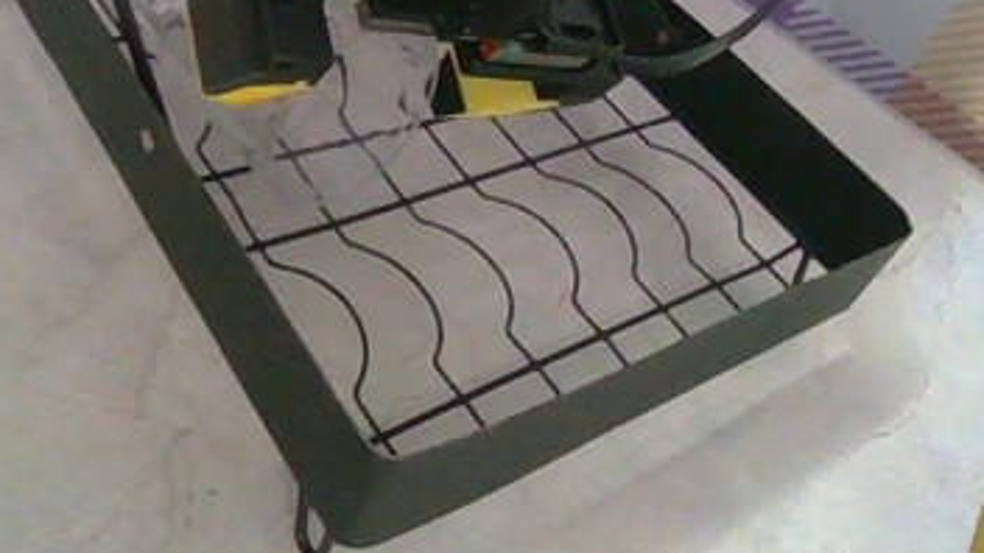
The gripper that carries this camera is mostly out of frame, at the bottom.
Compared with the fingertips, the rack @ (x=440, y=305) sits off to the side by 1.3 cm to the right.
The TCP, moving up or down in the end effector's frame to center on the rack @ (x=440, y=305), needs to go 19.0 cm down.
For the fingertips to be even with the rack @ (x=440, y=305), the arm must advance 30.5 cm.
